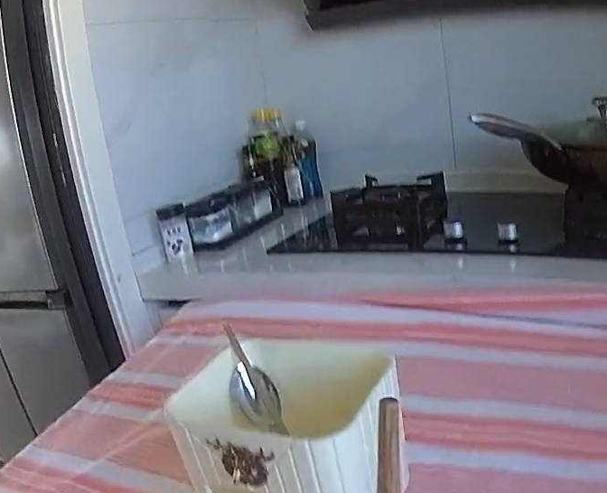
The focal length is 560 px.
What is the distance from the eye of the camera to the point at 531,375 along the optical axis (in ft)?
1.832

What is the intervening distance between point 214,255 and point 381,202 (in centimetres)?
33.2

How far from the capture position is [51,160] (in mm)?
946

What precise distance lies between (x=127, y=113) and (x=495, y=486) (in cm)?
91.8

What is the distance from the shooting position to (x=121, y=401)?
68.8 centimetres

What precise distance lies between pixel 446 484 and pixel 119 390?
0.479m

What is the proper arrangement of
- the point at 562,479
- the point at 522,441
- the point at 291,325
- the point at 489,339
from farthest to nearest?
1. the point at 291,325
2. the point at 489,339
3. the point at 522,441
4. the point at 562,479

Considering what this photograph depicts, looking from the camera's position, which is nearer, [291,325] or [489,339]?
[489,339]

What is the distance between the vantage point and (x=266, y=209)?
125.8 centimetres

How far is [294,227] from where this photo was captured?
3.797 feet

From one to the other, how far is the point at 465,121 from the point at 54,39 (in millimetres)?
882

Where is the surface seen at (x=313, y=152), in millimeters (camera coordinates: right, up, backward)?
(22, 241, -1401)

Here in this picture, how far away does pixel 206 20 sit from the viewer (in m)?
1.218

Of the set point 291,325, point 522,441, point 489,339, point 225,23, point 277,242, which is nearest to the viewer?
point 522,441

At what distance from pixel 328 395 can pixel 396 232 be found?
0.576 m

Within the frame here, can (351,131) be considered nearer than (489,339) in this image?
No

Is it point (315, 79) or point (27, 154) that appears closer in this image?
point (27, 154)

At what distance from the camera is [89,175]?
3.101ft

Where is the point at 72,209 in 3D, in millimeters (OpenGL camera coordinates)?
(-425, 85, -967)

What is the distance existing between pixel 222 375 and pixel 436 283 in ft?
1.252

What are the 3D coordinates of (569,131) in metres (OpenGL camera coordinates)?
(0.420, 0.208, -0.825)

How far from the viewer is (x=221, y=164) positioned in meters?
1.282

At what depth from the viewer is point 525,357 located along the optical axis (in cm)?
59.8
